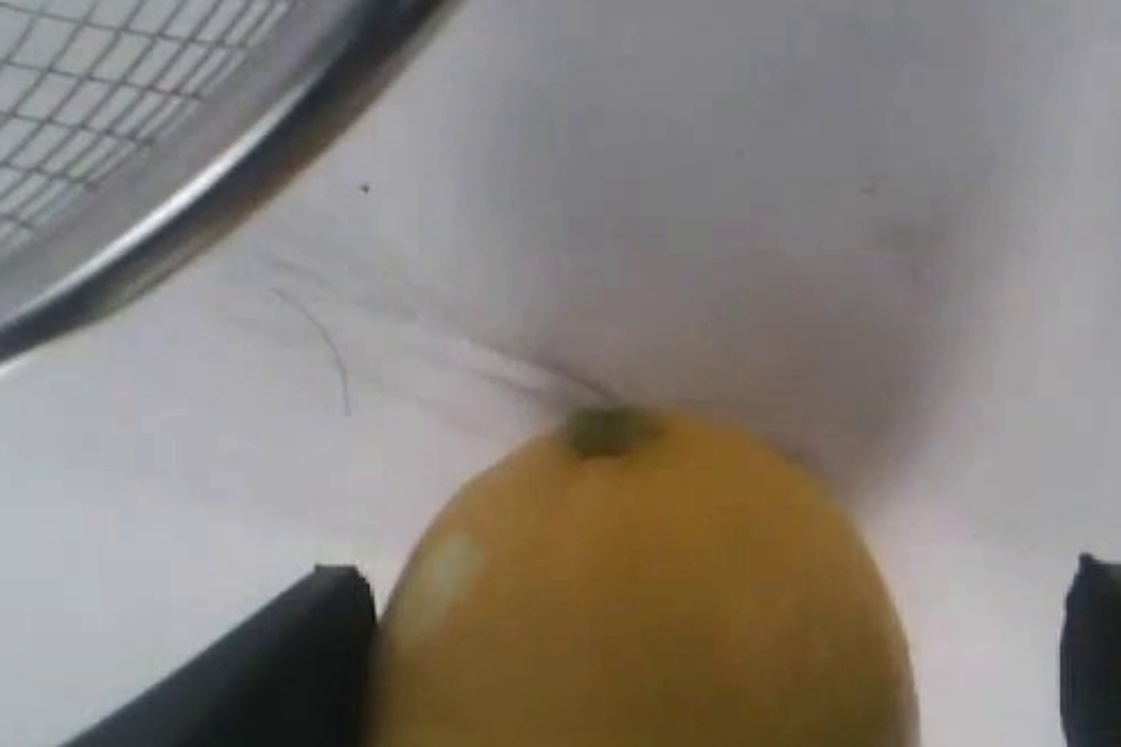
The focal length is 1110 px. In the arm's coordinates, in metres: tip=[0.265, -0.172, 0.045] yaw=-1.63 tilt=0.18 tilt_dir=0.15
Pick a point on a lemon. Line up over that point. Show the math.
Lemon: pixel (648, 693)
Spot straight below the gripper: (724, 643)
Error right in the image: about -0.006 m
Error up in the image: about 0.007 m (measured parallel to the ground, though from here the point appears below the landing spot)
Image right, in the arm's axes = (cos(yaw), sin(yaw)) = (cos(-1.63), sin(-1.63)) = (-0.059, -0.998)
Image up, in the arm's axes = (-sin(yaw), cos(yaw)) = (0.998, -0.059)
Move = error right * image right + error up * image up = -0.006 * (-0.059, -0.998) + 0.007 * (0.998, -0.059) = (0.007, 0.006) m
Target = tip + move = (0.265, -0.172) + (0.007, 0.006) = (0.272, -0.166) m
Length of the move = sqrt(0.007^2 + 0.006^2) = 0.009 m
Lined up before the move (within 0.02 m)? 0.009 < 0.02, so yes
